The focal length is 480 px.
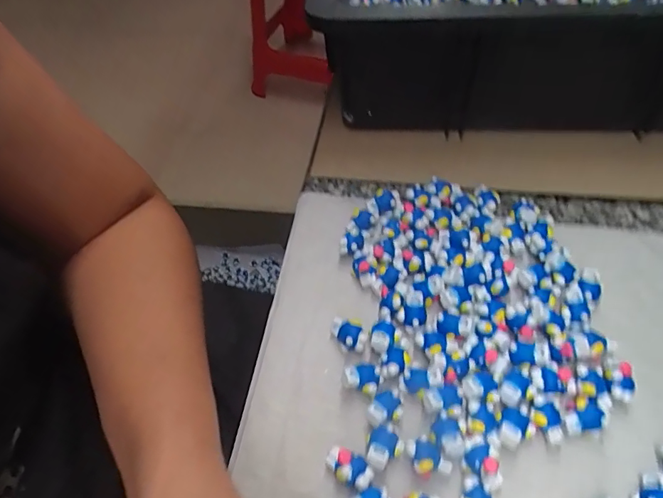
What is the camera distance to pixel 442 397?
0.749ft

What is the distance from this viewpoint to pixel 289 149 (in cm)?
171.4

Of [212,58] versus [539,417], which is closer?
[539,417]

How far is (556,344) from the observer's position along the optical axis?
0.791ft

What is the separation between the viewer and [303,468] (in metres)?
0.22

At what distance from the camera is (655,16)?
0.792 ft

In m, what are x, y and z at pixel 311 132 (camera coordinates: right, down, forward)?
(-0.070, -0.399, 1.633)

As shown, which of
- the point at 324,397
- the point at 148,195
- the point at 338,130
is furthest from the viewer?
the point at 338,130

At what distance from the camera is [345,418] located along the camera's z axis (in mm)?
235

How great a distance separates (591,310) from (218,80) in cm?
166.6

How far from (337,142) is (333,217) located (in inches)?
3.98

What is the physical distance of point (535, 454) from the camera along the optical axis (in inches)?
8.59

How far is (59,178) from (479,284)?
236mm

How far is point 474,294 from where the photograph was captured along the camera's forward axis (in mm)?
265

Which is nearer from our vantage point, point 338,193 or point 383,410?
point 383,410

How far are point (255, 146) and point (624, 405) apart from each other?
1.66 m

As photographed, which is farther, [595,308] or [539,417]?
[595,308]

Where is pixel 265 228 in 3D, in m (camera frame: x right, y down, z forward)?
(-0.159, -0.049, 1.150)

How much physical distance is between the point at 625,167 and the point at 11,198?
35.7 centimetres

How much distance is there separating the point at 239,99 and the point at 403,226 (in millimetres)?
1537

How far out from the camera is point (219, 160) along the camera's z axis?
1849mm

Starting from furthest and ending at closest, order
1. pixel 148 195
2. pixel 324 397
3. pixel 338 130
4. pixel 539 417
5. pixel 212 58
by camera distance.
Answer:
pixel 212 58 → pixel 338 130 → pixel 148 195 → pixel 324 397 → pixel 539 417

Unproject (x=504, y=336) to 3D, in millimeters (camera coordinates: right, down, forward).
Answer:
(89, 45, 245)
